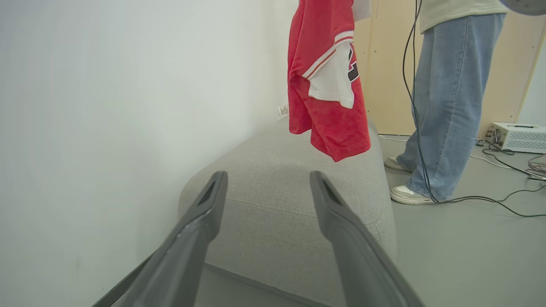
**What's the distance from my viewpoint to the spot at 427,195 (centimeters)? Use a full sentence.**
The estimated depth of the spot at 427,195 from the camera is 100.1 cm.

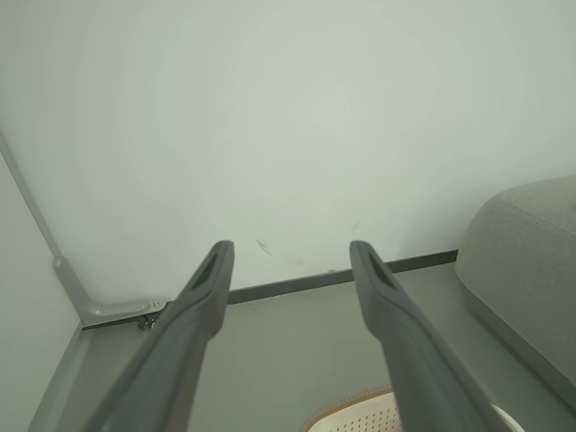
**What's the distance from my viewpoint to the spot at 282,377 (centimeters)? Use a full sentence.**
The estimated depth of the spot at 282,377 from the camera is 65.4 cm.

